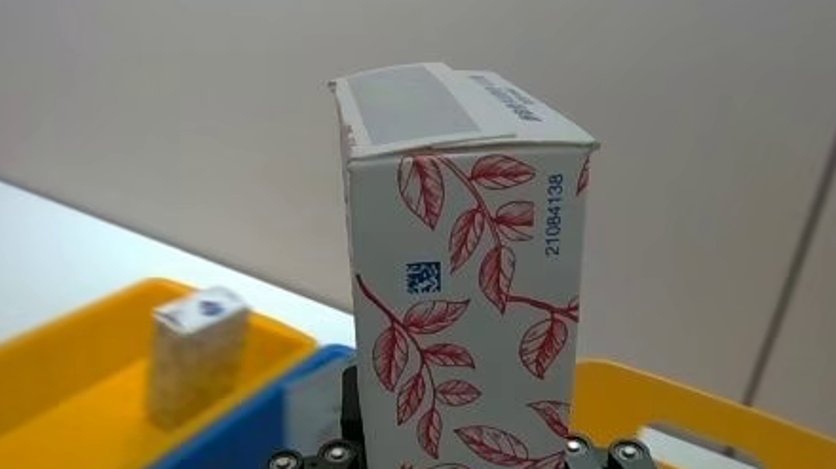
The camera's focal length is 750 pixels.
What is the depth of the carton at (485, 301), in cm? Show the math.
Real span ≈ 3.6 cm
Edges: (354, 314), (581, 293)
Apparent span = sqrt((581 - 354)^2 + (314 - 293)^2) = 228 px
Distance from the camera = focal length * real span / apparent span = 750 * 3.6 / 228 = 11.8 cm
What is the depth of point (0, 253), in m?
0.784
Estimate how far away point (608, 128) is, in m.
0.570
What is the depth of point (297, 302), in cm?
79.7
